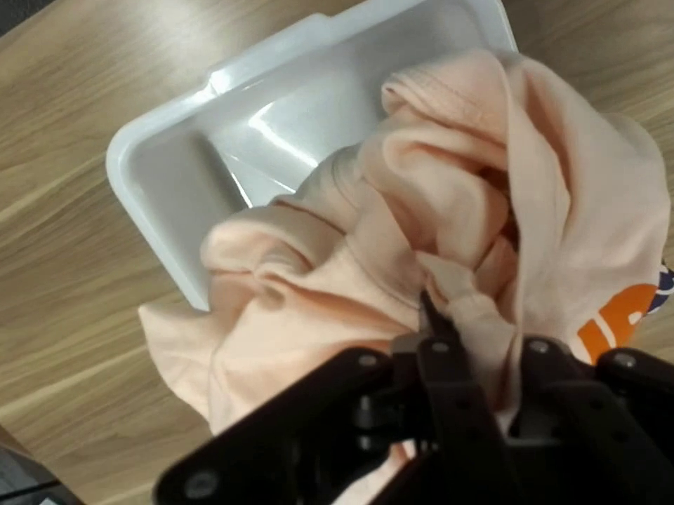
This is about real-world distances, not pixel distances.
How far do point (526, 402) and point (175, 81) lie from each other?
0.384m

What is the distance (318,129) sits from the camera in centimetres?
42.9

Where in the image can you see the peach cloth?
(309, 309)

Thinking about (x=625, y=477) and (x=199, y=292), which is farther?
(x=199, y=292)

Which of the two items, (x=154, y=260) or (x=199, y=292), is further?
(x=154, y=260)

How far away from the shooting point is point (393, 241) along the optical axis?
157mm

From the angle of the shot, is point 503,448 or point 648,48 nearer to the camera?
point 503,448

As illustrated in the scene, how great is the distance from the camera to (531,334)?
14.5cm

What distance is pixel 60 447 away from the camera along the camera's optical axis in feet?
2.023

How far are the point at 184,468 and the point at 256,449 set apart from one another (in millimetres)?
12

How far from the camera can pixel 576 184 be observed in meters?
0.153

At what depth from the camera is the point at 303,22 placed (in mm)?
292

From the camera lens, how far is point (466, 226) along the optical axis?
15.5cm

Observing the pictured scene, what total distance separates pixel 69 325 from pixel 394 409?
505 millimetres

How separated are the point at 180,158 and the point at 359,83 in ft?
0.503

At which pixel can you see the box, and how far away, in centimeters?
(157, 139), 36.2 centimeters

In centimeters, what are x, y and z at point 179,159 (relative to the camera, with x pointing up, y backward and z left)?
(7.3, -41.2, 12.3)

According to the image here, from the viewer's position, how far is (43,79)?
42.6 cm

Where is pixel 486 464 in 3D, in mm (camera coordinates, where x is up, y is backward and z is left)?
(-33, -79, -23)
